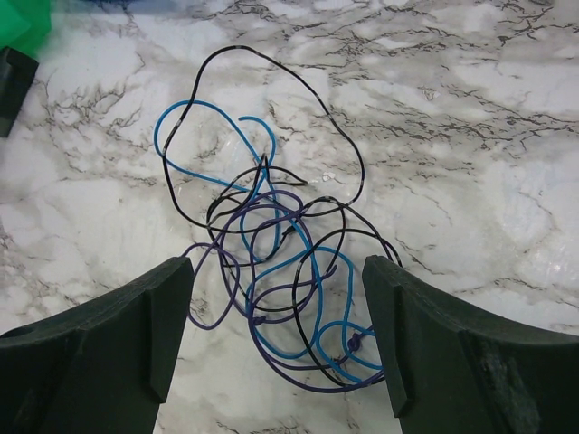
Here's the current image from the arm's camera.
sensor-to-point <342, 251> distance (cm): 19.1
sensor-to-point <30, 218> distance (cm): 28.9
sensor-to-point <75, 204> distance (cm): 27.2
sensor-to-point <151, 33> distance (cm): 26.9
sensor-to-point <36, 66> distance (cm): 31.4
